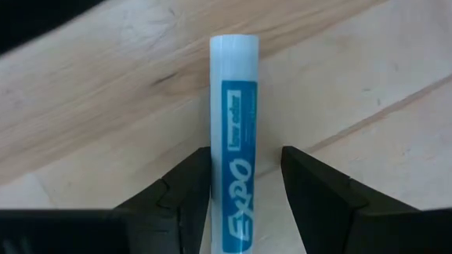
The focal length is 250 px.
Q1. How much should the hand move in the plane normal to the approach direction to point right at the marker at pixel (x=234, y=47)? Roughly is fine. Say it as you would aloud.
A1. one centimetre left, then five centimetres up

